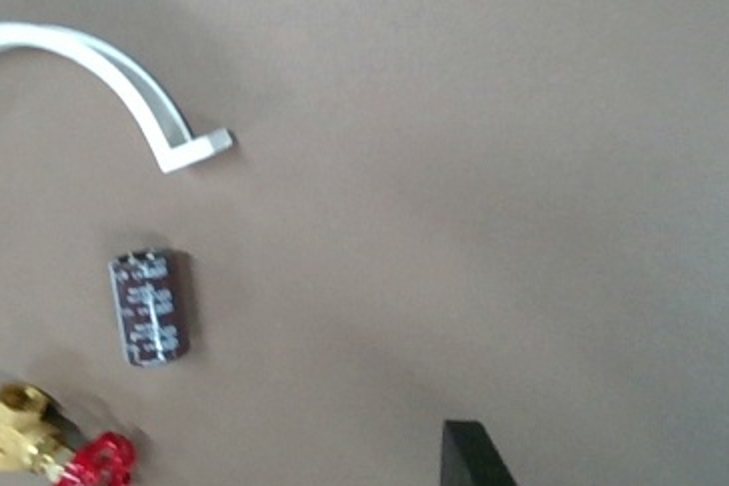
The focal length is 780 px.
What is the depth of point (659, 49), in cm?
29.9
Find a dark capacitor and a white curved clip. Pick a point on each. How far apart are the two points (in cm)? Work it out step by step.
Dark capacitor: at (153, 309), depth ≈ 33.6 cm
White curved clip: at (25, 39), depth ≈ 34.0 cm
Gap across the image ≈ 13.1 cm
Depth gap = 34.0 − 33.6 = 0.4 cm
Straight-line distance = √(gap across the image² + depth gap²) = √(13.1² + 0.4²) = 13.1 cm
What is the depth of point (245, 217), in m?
0.35
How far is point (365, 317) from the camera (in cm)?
34.1
